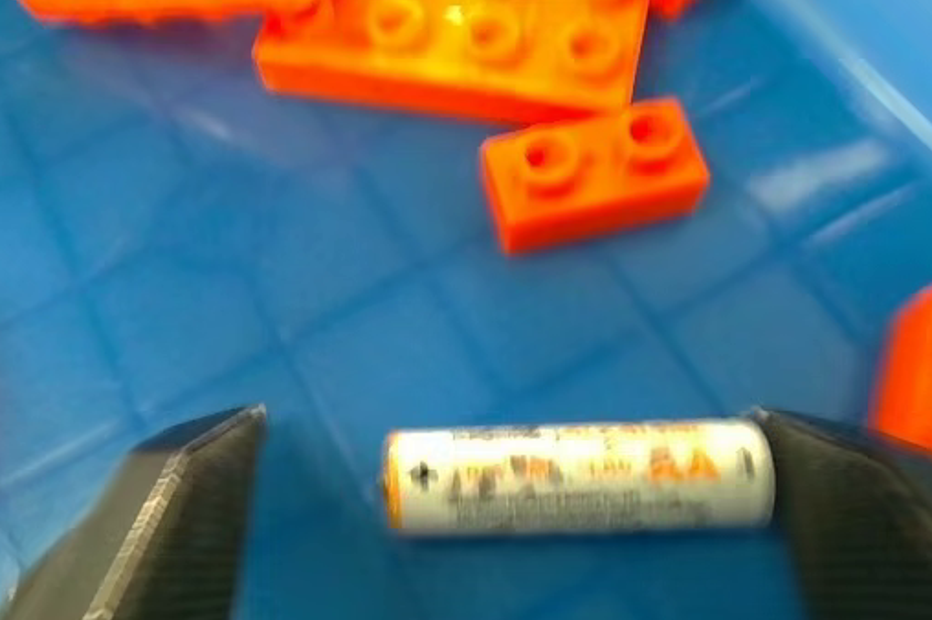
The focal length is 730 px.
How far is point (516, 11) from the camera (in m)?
0.118
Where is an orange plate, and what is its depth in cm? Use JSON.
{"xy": [567, 180], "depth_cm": 10.8}
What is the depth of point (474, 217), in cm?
11.9
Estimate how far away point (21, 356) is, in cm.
12.0
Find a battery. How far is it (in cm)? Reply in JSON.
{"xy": [652, 474], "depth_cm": 9.3}
